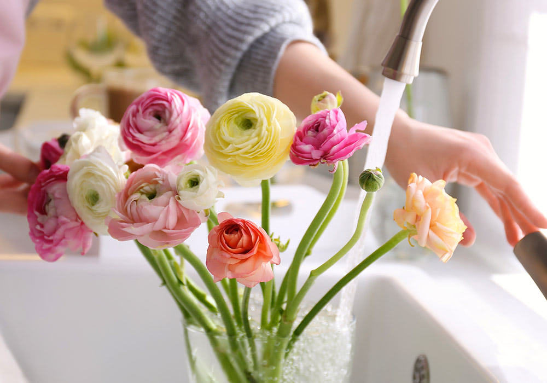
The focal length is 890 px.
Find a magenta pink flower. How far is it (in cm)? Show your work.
Location: (55, 216)
Edges: (45, 170), (62, 254)
Size in the image = √((62 - 45)² + (254 - 170)²) = 86 px
Actual size ≈ 7.0 cm
Distance = focal length × actual size / size in the image = 890 × 7.0 / 86 = 72.4 cm
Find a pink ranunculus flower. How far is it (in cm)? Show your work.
Location: (152, 210)
Edges: (120, 192), (191, 233)
Size in the image = √((191 - 120)² + (233 - 192)²) = 82 px
Actual size ≈ 6.2 cm
Distance = focal length × actual size / size in the image = 890 × 6.2 / 82 = 67.3 cm
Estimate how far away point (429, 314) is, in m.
0.965
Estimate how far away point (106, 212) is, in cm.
69.6
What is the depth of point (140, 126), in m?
0.692
